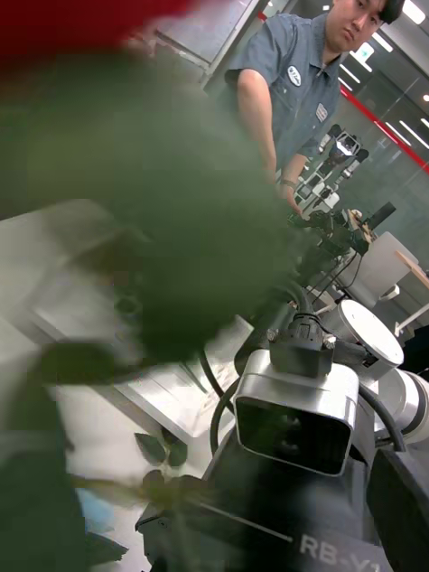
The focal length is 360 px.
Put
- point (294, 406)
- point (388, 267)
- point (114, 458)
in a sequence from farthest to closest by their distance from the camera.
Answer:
point (388, 267) → point (114, 458) → point (294, 406)

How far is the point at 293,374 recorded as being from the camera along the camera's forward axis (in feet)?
0.409

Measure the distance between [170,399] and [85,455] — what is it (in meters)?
0.181

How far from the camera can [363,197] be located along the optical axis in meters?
4.004

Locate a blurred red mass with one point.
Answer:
[79, 15]

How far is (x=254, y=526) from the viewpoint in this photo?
5.34 inches

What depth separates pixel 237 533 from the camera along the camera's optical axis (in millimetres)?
134

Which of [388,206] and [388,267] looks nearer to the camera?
[388,267]

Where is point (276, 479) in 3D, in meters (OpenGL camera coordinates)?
(0.027, -0.083, -0.152)

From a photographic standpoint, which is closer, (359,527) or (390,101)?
(359,527)

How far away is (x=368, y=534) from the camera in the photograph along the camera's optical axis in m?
0.138

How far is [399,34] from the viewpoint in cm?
348.2

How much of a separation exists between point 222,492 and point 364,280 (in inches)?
137.31

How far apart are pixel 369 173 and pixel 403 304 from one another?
59.69 inches

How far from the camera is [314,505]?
0.142 meters

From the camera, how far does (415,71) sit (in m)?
3.527

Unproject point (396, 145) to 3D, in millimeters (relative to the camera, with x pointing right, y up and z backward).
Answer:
(1948, 1516, -3777)

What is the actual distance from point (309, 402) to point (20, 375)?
0.494 metres
